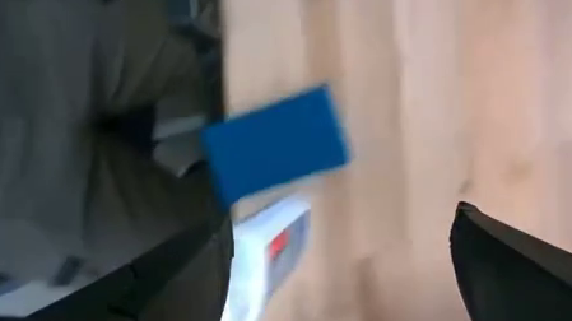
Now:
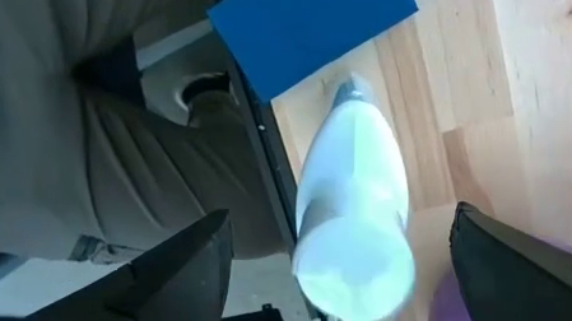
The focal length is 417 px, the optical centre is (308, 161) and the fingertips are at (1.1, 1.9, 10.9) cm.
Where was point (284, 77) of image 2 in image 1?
[249, 184]
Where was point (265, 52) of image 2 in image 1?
[238, 166]
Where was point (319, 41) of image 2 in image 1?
[277, 167]
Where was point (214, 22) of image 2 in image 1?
[208, 138]
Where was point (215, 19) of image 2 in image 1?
[209, 137]
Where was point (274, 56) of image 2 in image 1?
[244, 170]
